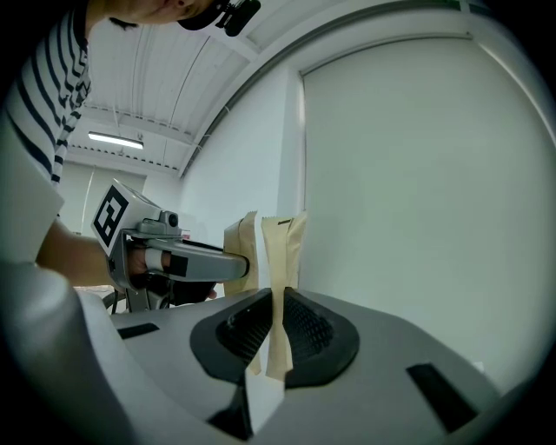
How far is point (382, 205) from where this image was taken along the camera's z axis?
0.396 meters

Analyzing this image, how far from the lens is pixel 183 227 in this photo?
1047 millimetres

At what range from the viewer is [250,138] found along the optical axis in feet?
2.491

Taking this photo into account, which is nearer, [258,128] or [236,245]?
[236,245]

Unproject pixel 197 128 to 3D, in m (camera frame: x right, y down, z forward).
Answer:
(-1.399, -1.614, 1.725)

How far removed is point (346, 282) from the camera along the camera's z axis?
443mm

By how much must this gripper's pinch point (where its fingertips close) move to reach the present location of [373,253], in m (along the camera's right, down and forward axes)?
(0.334, 0.052, 0.289)

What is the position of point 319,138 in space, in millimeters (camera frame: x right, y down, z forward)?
(207, -448, 611)

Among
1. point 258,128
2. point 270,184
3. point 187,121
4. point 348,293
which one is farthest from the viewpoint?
point 187,121

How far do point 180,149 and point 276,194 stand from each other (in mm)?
3154

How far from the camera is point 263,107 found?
0.732 m

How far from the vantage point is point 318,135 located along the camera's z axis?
61.6cm

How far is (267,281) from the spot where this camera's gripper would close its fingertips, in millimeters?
435

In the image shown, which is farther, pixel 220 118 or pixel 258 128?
pixel 220 118

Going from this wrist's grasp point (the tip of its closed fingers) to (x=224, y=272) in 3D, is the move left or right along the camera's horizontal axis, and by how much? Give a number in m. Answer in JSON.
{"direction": "left", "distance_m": 0.046}

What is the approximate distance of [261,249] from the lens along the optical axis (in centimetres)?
54.2

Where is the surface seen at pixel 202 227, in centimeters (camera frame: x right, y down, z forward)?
(-73.4, 3.9, 114.4)

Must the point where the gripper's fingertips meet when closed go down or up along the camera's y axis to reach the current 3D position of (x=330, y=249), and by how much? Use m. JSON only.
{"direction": "down", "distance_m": 0.051}

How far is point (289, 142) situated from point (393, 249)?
63.2 cm

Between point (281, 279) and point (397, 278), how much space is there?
0.470m

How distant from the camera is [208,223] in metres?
1.044

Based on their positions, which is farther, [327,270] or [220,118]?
[220,118]

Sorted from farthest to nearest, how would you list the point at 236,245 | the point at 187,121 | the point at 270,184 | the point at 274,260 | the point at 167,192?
the point at 167,192
the point at 187,121
the point at 270,184
the point at 236,245
the point at 274,260

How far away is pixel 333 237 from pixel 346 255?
3.47 inches

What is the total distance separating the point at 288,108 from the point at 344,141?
0.379 m

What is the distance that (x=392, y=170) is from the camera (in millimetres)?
378

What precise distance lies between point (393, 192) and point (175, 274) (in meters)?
0.587
